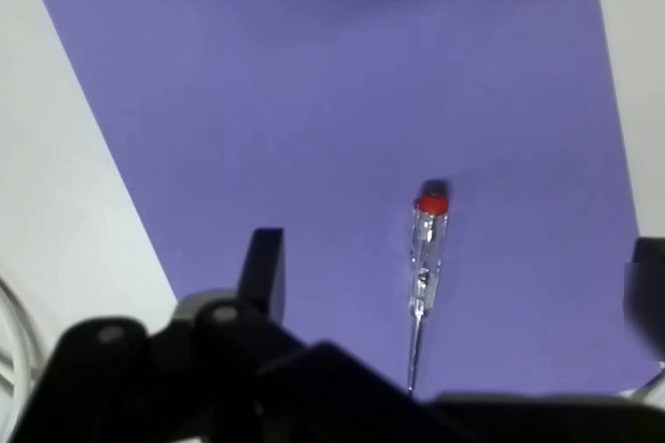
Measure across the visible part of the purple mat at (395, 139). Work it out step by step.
True size: about 26.2 cm
Opposite edges: (125, 185), (615, 103)
Size in the image = sqrt((615 - 125)^2 + (185 - 103)^2) = 497 px
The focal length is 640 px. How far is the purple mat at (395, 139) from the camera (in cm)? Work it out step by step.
Distance = focal length * true size / size in the image = 640 * 26.2 / 497 = 33.7 cm
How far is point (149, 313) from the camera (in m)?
0.379
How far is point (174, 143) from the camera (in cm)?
34.1
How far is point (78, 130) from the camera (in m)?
0.340
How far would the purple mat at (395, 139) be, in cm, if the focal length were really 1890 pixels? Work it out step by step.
Distance = focal length * true size / size in the image = 1890 * 26.2 / 497 = 99.6 cm
